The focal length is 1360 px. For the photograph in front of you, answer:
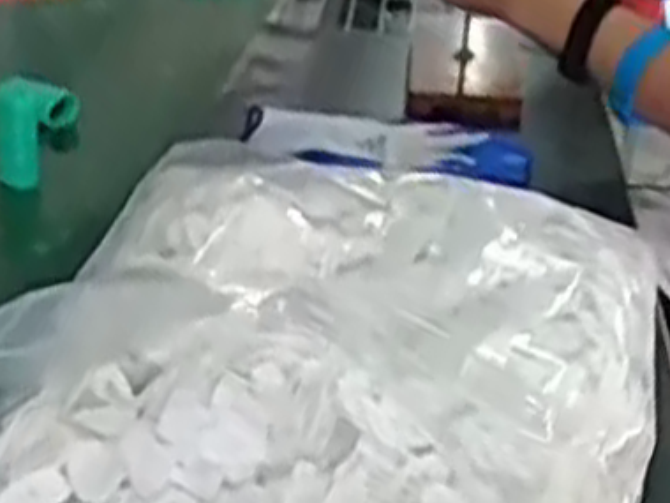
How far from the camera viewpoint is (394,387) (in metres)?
0.585

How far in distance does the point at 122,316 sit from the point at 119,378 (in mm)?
30

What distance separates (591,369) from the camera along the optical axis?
2.122ft

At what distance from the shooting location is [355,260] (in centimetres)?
77.3

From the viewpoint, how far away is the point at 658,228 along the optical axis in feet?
4.038

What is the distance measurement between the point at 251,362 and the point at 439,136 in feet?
1.466

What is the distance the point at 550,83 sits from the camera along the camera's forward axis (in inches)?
45.51

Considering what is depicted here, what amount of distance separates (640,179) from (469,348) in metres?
0.606

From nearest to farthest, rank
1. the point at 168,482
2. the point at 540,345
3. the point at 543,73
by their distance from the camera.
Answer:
the point at 168,482
the point at 540,345
the point at 543,73

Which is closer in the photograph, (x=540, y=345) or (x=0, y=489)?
(x=0, y=489)

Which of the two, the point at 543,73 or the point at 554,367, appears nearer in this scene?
the point at 554,367

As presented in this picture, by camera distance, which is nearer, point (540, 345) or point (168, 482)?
point (168, 482)

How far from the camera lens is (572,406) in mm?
623

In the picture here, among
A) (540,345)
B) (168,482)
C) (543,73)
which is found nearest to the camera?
(168,482)

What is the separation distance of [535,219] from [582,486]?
19.7cm

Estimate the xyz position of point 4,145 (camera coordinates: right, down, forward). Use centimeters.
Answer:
(-23.0, -7.3, 96.8)

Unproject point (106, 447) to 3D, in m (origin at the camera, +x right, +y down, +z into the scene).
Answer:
(-0.101, 0.087, 0.604)

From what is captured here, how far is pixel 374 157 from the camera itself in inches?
41.05

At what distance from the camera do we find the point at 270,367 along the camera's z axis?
643 millimetres

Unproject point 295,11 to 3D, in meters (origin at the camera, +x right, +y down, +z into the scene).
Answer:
(-0.043, -0.262, 1.520)

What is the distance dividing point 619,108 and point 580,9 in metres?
0.114

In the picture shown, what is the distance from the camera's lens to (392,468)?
0.577m

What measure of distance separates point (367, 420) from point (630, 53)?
585 mm
